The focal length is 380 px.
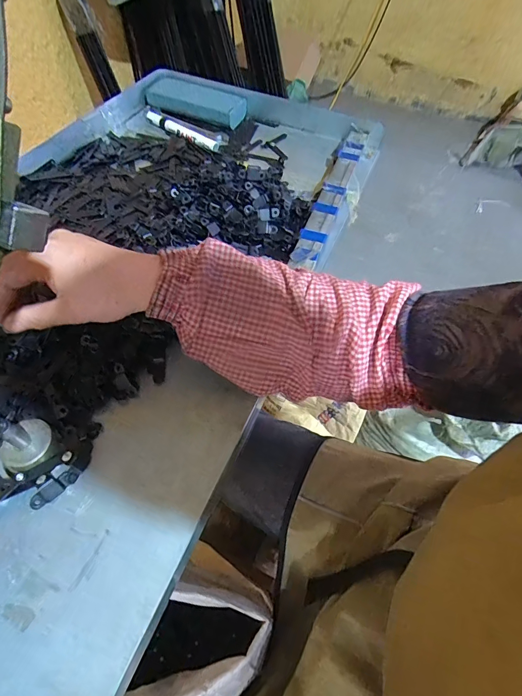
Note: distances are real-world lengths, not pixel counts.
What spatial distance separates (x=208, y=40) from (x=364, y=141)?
39.70 inches

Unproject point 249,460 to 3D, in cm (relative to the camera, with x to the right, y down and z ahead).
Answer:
(-1.6, 14.9, 49.7)

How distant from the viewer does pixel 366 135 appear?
1.875ft

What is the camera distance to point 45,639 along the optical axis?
244 millimetres

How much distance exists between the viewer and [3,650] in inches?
9.47

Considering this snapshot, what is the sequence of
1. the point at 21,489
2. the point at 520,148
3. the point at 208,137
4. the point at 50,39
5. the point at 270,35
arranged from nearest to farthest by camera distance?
the point at 21,489, the point at 208,137, the point at 50,39, the point at 270,35, the point at 520,148

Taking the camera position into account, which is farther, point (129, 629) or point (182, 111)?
point (182, 111)

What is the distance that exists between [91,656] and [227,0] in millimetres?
1803

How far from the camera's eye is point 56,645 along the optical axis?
0.24 metres

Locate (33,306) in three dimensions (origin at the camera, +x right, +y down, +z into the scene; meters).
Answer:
(-0.180, -0.033, 0.297)

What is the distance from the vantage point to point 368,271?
1719 mm

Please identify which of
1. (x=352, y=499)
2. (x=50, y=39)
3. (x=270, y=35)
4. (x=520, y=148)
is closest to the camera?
(x=352, y=499)

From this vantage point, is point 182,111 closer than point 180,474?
No

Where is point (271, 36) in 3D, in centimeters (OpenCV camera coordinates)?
(4.1, -116.8, 140.5)

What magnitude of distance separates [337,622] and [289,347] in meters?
0.28

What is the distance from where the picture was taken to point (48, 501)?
0.29 meters

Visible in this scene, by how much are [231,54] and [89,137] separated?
1.02 m

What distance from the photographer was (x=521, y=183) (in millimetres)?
1952

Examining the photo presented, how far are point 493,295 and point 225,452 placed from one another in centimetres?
23.8

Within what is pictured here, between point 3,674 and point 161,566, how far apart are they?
0.350 ft

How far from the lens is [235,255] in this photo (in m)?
0.31

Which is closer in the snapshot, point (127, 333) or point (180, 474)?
point (180, 474)

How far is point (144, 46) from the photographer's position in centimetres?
134.6
